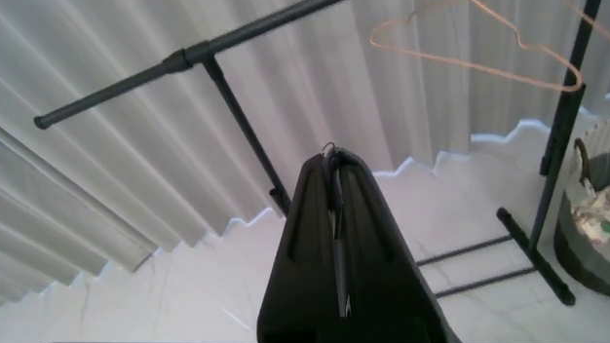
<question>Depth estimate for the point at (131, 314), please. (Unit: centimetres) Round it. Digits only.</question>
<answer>160</answer>
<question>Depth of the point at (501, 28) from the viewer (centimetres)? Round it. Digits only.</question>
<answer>120</answer>
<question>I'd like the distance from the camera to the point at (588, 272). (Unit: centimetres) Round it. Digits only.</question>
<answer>99</answer>
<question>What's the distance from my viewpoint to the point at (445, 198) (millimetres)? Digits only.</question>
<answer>1469</answer>
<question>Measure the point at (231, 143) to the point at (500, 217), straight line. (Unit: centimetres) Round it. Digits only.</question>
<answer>118</answer>
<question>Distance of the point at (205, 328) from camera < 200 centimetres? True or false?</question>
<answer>True</answer>
